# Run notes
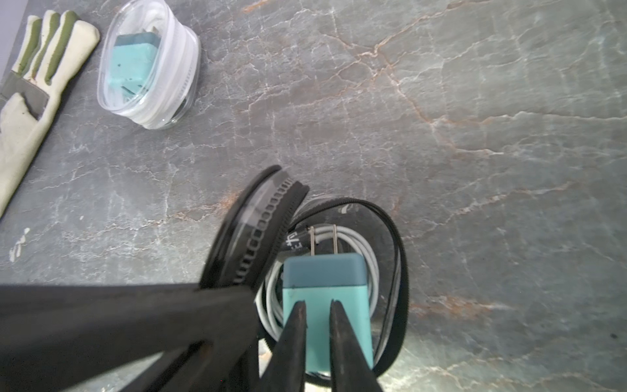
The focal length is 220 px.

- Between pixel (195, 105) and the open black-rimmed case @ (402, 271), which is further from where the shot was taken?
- I'd go with pixel (195, 105).
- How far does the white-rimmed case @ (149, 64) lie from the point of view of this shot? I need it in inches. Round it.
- I'd say 7 inches.
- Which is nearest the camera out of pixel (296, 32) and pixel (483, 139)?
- Should be pixel (483, 139).
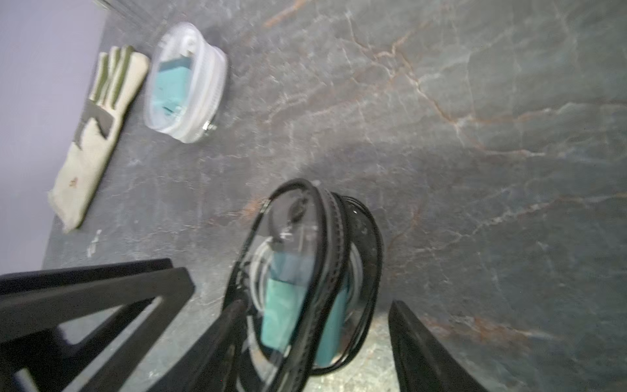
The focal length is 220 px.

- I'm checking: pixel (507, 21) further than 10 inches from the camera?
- No.
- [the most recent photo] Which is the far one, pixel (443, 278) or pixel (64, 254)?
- Probably pixel (64, 254).
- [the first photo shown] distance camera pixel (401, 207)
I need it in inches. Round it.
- About 5 inches from the camera.
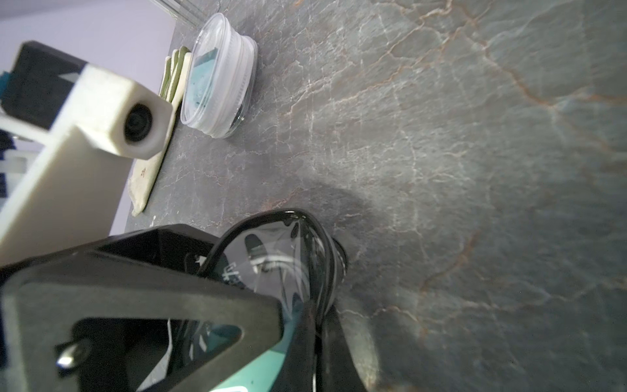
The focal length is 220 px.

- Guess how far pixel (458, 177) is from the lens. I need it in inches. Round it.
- Roughly 4 inches from the viewpoint.
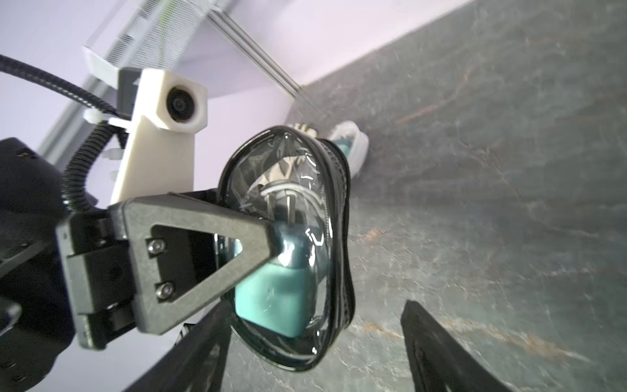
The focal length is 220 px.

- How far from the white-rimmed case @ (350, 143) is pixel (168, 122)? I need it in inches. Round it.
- Roughly 11 inches in a straight line.
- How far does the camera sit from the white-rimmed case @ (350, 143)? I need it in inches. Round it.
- 14 inches or so.
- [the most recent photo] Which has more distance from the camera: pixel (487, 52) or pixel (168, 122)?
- I think pixel (487, 52).
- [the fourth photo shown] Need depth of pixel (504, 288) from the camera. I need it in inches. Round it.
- That's 7 inches.
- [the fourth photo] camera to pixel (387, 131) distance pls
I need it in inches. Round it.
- It's roughly 14 inches from the lens.
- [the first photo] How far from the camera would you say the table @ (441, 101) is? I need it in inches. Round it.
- The table @ (441, 101) sits about 6 inches away.
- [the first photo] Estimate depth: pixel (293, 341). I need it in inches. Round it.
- Looks like 3 inches.
